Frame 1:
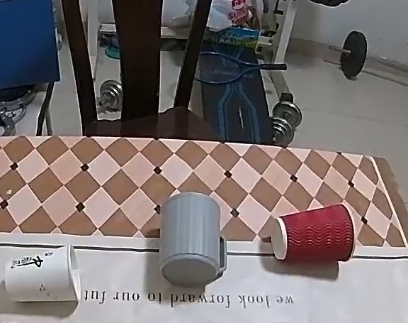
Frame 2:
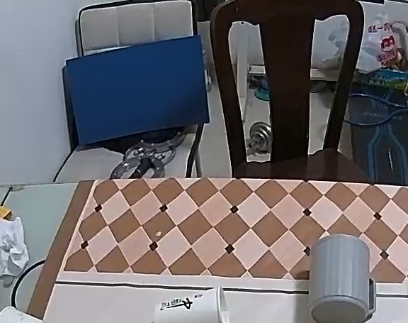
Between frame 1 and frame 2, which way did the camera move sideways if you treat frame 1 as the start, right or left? left
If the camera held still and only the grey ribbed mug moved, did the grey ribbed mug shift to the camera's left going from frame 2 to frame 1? yes
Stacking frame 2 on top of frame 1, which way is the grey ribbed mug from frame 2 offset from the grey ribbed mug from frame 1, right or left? right
